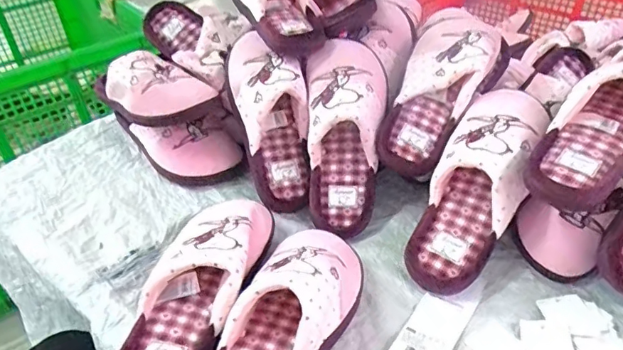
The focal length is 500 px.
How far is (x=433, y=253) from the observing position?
0.520m

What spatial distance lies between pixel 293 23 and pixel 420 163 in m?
0.241

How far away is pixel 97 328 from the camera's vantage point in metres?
0.498

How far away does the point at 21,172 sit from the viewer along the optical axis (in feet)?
2.153

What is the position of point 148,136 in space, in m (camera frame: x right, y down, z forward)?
(-0.211, -0.050, 0.648)

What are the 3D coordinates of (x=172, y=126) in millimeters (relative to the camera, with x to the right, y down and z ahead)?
(-179, -63, 644)

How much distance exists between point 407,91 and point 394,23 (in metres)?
0.138

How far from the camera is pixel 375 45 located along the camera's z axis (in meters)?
0.652

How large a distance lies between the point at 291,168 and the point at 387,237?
145mm

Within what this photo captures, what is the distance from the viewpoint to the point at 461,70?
567mm

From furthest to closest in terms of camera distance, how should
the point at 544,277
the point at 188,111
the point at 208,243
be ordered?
the point at 188,111 → the point at 544,277 → the point at 208,243

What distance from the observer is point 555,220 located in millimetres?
512

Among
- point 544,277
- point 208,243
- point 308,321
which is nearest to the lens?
point 308,321

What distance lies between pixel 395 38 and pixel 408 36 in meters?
0.021

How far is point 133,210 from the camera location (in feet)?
2.003

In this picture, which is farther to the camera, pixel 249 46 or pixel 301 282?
pixel 249 46

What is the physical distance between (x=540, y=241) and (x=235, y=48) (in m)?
0.431

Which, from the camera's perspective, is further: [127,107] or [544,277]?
[127,107]

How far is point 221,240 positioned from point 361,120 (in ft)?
0.658

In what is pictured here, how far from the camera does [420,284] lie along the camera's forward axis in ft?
1.704

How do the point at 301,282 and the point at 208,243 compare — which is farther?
the point at 208,243

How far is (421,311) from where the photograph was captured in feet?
1.629

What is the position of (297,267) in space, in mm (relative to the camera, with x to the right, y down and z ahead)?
(-12, 82, 439)
